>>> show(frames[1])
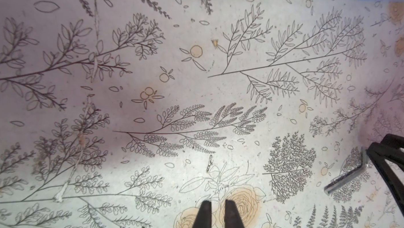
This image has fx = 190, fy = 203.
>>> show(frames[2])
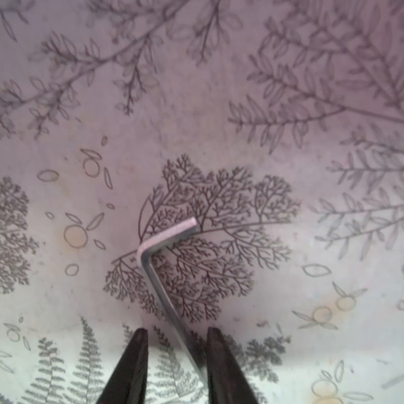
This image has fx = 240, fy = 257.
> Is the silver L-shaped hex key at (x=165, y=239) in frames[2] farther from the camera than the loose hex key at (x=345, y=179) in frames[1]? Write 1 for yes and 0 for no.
0
